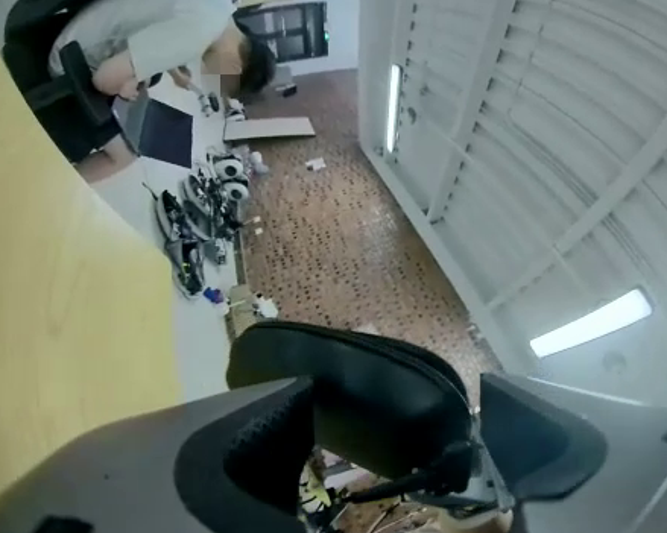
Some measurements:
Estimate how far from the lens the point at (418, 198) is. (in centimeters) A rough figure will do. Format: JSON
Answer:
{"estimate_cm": 336}
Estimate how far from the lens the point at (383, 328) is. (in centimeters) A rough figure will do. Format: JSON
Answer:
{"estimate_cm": 244}
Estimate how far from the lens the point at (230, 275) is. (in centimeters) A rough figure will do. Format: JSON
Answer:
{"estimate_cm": 281}
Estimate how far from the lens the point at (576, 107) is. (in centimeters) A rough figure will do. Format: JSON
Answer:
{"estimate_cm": 78}
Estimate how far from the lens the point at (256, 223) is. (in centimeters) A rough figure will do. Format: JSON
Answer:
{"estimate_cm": 346}
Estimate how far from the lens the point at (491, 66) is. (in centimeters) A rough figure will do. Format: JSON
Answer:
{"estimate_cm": 128}
